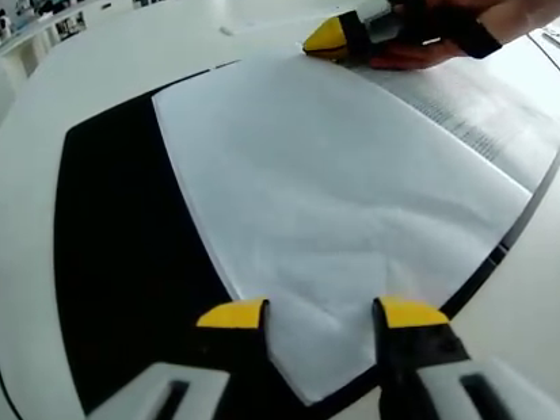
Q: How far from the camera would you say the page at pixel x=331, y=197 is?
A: Estimated at 0.165 m.
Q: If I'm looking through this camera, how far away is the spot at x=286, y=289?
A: That's 0.135 m.
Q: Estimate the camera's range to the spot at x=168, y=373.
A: Close to 0.066 m.
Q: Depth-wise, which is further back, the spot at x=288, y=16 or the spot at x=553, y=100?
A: That would be the spot at x=288, y=16.
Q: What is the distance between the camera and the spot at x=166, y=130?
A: Roughly 0.224 m from the viewpoint.
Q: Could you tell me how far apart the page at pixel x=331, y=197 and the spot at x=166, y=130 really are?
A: Estimated: 0.152 m.
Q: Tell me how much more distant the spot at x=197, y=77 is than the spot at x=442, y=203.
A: The gap is 0.124 m.
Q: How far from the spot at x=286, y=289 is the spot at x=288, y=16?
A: I get 0.470 m.
